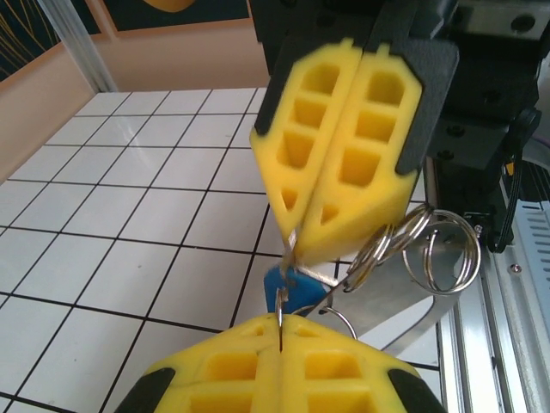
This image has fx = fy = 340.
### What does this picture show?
Yellow gripper fingers with black edges are holding a bunch of metal rings with a blue item and a flat metal piece, above a white surface with a black grid.

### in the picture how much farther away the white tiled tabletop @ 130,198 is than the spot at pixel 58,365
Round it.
It's 16 centimeters farther away.

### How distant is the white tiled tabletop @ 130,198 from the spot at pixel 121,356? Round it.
Straight line: 25 centimeters.

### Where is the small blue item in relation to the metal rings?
The blue item is just to the left of the metal rings.

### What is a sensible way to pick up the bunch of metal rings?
Pinch one ring firmly and lift slowly.

